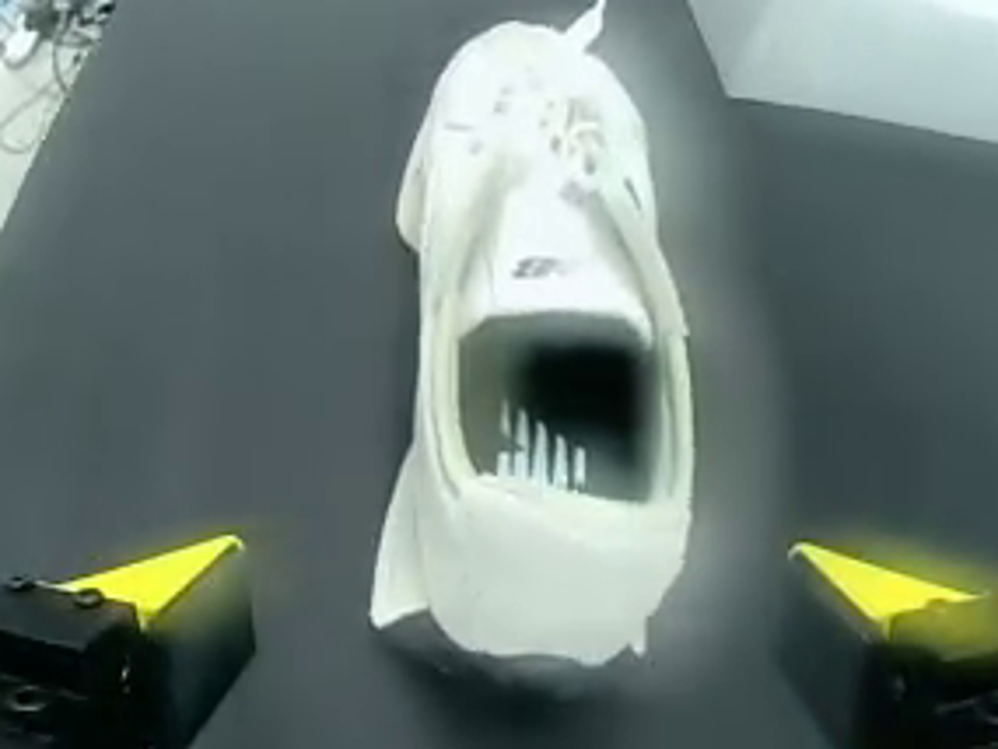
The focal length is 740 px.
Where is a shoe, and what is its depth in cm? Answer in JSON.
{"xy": [537, 516], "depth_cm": 15.0}
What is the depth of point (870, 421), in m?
0.302
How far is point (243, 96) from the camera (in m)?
0.363
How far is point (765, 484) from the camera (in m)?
0.277
